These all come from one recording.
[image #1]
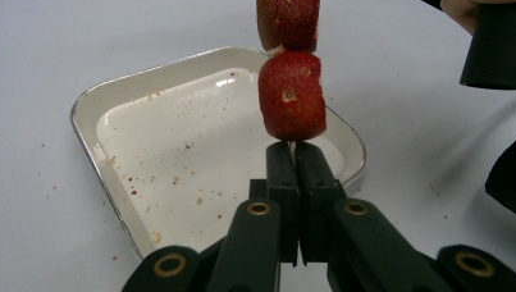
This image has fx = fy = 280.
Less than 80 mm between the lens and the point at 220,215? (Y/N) N.
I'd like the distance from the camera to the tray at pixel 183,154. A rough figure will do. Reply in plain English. I'd estimate 180 mm.
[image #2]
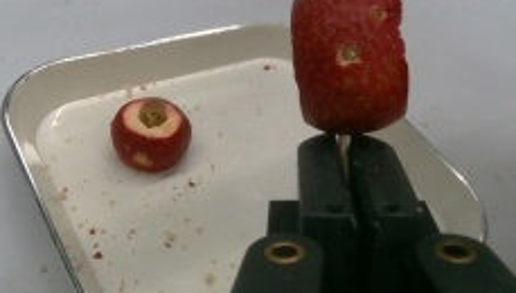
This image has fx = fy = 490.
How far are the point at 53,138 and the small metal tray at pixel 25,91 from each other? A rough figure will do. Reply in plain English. It's about 20 mm.
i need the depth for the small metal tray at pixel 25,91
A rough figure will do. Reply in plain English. Maybe 190 mm.
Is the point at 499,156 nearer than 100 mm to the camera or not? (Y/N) N.
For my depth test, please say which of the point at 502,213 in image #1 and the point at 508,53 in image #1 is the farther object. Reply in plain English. The point at 502,213 in image #1 is more distant.
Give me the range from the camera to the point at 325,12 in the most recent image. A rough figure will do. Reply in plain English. Roughly 78 mm from the viewpoint.
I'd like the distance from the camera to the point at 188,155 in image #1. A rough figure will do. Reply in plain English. 180 mm.
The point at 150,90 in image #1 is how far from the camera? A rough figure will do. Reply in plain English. That's 210 mm.
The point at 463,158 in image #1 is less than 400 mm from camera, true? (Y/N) Y.
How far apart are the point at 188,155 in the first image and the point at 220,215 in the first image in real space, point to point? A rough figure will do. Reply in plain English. About 47 mm.
